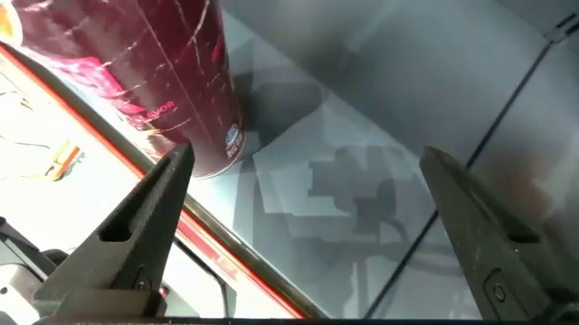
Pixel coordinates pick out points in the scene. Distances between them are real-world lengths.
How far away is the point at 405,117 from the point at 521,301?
0.176m

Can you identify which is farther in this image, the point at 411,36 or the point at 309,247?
the point at 411,36

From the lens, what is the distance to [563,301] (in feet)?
0.207

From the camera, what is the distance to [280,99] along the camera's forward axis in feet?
0.743

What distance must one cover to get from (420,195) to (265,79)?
0.469 ft

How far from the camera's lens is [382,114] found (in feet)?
0.748

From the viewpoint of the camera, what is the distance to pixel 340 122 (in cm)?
22.4

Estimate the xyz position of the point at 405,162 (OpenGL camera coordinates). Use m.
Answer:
(0.086, 0.000, -0.218)

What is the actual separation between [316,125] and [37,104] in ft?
0.695

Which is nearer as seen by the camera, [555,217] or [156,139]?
[156,139]

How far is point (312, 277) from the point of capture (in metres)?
0.191

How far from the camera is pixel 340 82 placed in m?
0.233

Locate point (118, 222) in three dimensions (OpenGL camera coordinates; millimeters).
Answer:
(-46, -16, -80)

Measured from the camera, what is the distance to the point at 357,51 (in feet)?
0.793

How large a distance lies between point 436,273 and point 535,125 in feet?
0.474

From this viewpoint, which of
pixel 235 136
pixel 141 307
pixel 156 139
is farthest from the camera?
pixel 235 136

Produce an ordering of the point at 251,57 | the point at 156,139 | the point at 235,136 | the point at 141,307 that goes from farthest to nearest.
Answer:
1. the point at 251,57
2. the point at 235,136
3. the point at 156,139
4. the point at 141,307

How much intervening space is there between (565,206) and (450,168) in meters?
0.189

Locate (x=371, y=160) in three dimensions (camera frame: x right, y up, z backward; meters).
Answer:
(0.060, 0.002, -0.217)

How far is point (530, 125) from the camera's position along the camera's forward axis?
232mm

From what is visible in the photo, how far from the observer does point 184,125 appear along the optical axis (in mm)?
121

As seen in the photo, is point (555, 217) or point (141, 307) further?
point (555, 217)

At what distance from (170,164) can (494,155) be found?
23.2 cm
